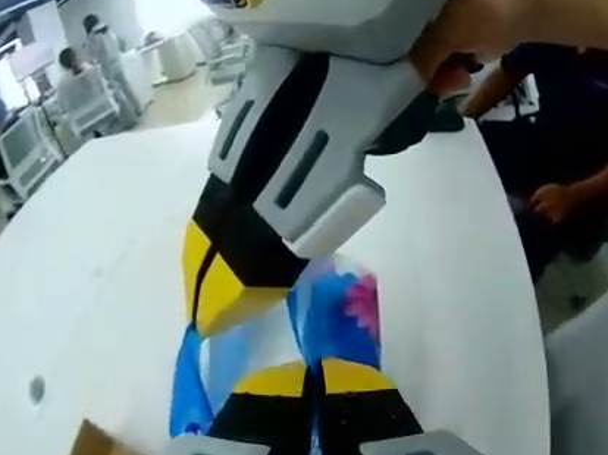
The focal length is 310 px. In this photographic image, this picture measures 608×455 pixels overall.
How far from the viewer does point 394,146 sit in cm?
9.3

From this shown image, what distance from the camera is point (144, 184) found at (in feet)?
1.868

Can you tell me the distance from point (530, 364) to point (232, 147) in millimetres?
323

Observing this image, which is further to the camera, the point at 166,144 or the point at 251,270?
the point at 166,144

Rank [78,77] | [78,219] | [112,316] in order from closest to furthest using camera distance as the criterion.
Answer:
[112,316] < [78,219] < [78,77]

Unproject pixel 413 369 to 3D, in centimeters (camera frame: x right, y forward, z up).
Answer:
(10.1, 25.6, -13.3)

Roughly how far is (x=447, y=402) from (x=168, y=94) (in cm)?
436.3

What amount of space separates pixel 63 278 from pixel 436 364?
0.563 meters

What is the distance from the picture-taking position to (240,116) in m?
0.120

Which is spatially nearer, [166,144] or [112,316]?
[112,316]

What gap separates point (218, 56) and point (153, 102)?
1.637 meters

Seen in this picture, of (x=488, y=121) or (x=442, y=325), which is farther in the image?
(x=488, y=121)

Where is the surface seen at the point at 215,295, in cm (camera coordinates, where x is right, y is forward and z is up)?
(-3.3, 11.1, -2.6)

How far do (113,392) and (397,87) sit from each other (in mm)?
386

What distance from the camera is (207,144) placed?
25.12 inches

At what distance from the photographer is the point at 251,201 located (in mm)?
114

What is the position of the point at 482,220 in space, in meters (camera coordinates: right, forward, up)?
(0.240, 0.368, 0.008)

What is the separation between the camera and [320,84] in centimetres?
10.9

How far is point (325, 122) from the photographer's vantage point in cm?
8.9

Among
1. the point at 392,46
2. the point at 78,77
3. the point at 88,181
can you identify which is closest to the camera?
the point at 392,46

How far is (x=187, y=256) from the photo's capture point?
0.125 meters

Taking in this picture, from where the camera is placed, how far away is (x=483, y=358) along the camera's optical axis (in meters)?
0.245

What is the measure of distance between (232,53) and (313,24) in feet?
9.497
